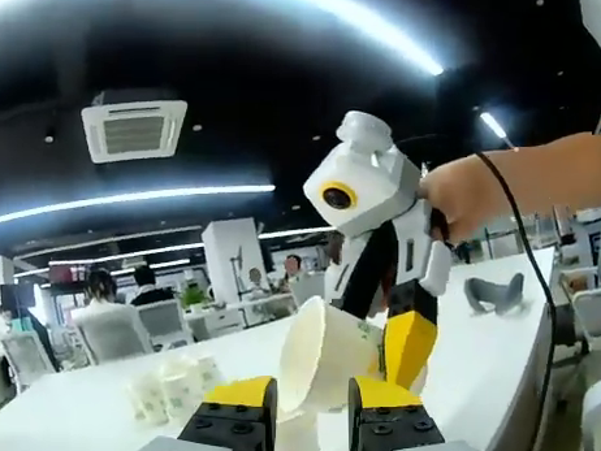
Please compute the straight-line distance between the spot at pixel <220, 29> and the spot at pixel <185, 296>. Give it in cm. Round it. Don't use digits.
Two hundred ninety-four centimetres
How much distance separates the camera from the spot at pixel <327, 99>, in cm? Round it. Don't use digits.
Two hundred seventy-one centimetres
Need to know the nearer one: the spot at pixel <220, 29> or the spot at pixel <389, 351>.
The spot at pixel <389, 351>
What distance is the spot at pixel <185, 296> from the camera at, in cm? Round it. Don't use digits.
Three hundred seventeen centimetres
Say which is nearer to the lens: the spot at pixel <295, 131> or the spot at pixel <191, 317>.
The spot at pixel <191, 317>
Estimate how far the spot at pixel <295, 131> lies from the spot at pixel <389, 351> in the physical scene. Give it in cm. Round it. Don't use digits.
Three hundred thirty-two centimetres
